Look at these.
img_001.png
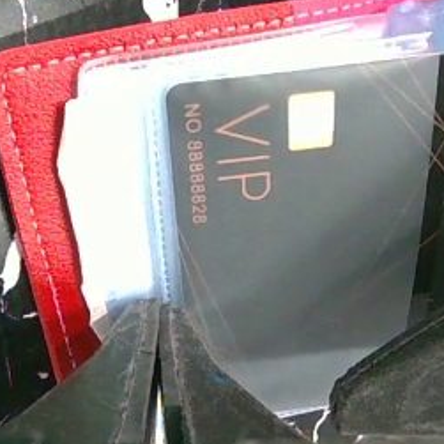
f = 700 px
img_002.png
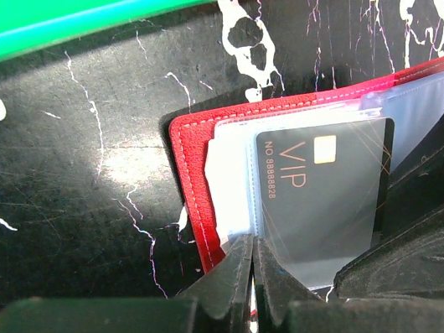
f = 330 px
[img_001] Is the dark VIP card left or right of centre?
Right.
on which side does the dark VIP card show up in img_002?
Right.
